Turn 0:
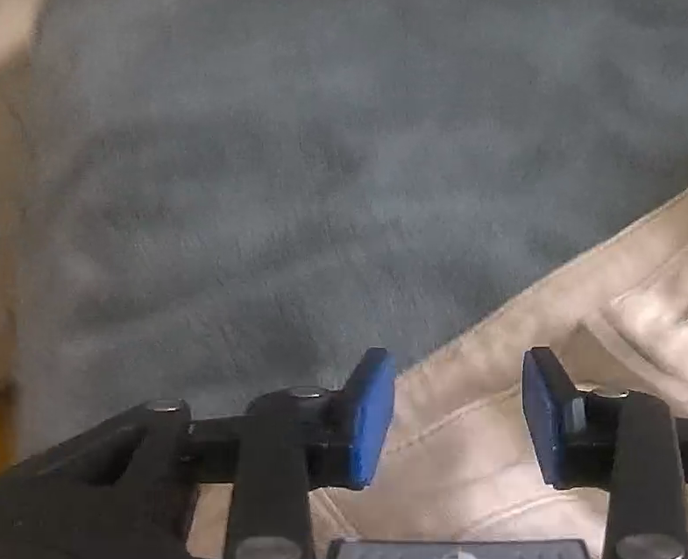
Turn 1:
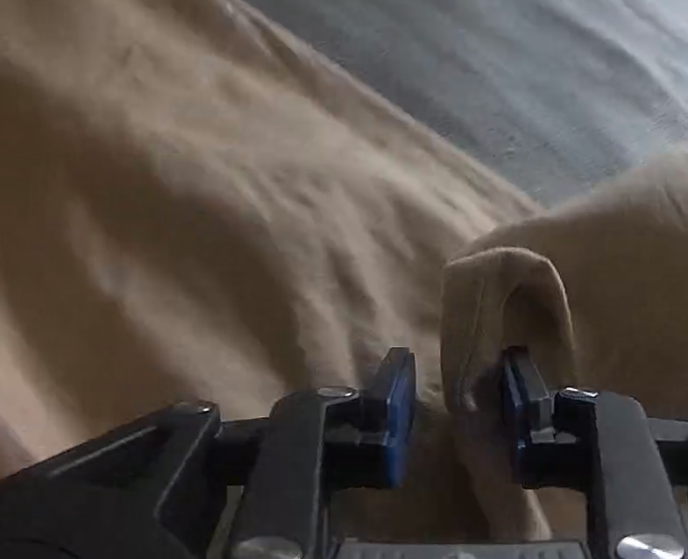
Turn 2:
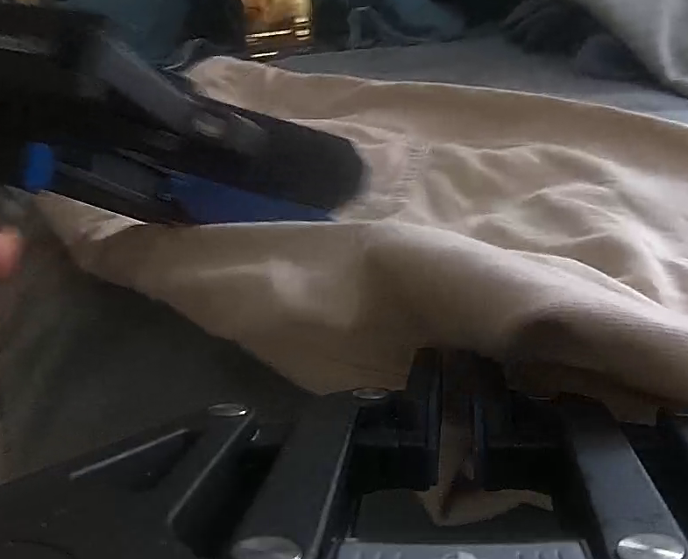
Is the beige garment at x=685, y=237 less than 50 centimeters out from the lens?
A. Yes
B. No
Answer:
A
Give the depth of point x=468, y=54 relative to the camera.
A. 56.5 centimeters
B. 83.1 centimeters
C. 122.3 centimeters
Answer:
A
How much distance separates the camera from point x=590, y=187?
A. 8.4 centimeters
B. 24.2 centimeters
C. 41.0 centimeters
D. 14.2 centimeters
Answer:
B
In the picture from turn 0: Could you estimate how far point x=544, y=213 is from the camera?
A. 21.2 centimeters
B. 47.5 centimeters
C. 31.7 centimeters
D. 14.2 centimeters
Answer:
A
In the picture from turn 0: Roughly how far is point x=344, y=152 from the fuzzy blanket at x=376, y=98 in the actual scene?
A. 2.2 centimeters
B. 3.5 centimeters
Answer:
B
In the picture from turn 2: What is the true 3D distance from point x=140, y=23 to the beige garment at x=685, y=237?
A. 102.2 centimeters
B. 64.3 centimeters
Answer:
B
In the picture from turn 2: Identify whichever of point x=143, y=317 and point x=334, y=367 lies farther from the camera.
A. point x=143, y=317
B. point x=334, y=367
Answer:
A
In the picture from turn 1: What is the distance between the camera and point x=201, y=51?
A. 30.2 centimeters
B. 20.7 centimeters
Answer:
B
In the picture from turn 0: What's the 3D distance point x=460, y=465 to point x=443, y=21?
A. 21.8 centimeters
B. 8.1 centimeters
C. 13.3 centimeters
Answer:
A
